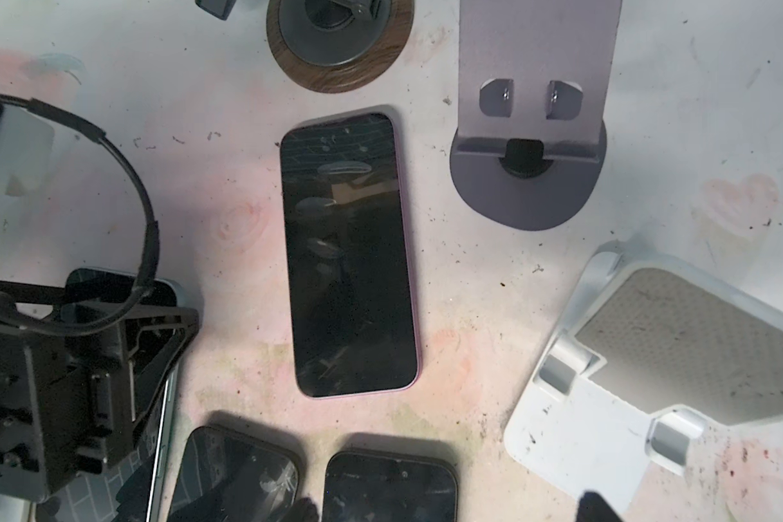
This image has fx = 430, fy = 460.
With a horizontal ruler's zero at the left edge of the photo, which has the smaller reading, the teal-edged phone located at (107, 507) or the pink-edged phone located at (348, 253)?
Options: the teal-edged phone | the pink-edged phone
the teal-edged phone
If this image were projected onto a thin translucent screen, which side of the pink-edged phone located at (348, 253) would the teal-edged phone located at (107, 507) seem to be on, left or right, to someone standing behind the screen?
Options: right | left
right
